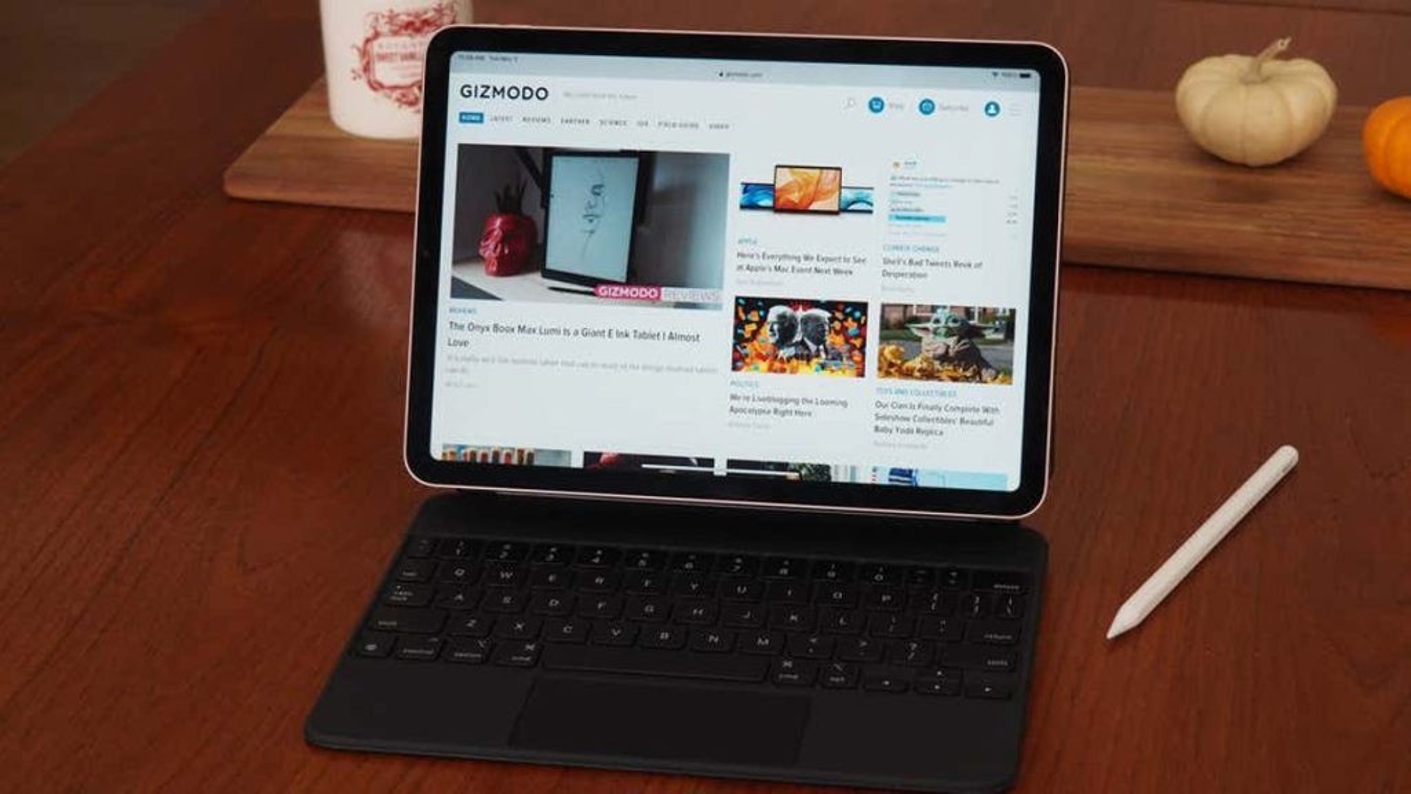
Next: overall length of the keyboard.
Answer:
about 0.235 m
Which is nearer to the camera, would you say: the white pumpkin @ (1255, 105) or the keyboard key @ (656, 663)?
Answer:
the keyboard key
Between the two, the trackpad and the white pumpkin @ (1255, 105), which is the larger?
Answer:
the trackpad
